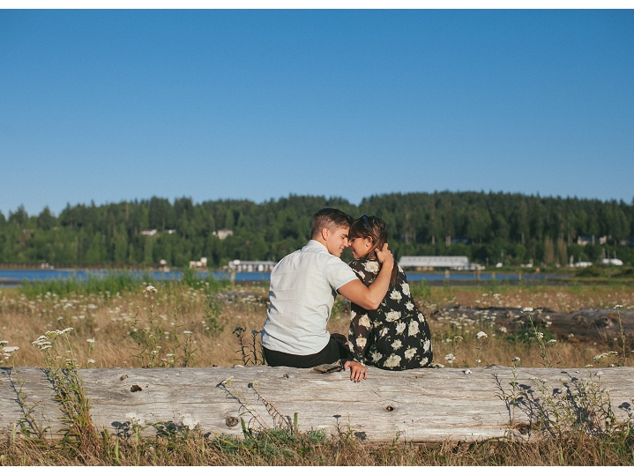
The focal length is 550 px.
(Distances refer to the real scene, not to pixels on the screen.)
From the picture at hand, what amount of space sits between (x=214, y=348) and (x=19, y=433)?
11.1 feet

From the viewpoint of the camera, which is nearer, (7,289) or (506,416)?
(506,416)

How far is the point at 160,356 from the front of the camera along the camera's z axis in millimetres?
6862

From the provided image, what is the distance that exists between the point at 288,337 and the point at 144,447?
45.8 inches

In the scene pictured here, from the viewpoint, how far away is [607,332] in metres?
7.87

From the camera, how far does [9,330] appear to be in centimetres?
859

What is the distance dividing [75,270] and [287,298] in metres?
11.7

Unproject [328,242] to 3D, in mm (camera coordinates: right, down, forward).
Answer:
(82, 39, 3955)

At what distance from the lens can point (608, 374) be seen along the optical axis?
3.86 metres

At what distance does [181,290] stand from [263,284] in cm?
796

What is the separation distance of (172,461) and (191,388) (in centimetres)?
49

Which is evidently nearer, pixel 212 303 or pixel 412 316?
pixel 412 316

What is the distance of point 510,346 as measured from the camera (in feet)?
24.8

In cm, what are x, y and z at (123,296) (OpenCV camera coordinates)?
(-442, 136, 1266)

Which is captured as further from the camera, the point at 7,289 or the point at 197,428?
the point at 7,289

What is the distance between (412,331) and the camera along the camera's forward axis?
4.11 metres

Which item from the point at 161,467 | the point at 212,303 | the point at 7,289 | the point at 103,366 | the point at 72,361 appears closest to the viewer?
the point at 161,467

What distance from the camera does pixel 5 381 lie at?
12.4ft

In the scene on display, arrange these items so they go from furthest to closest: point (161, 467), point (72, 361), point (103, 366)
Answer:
point (103, 366) → point (72, 361) → point (161, 467)

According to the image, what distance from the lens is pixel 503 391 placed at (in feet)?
12.1

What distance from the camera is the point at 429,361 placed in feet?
14.0

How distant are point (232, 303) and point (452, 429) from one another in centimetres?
860

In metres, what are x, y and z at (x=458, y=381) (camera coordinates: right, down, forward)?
(0.96, 0.98, 3.75)
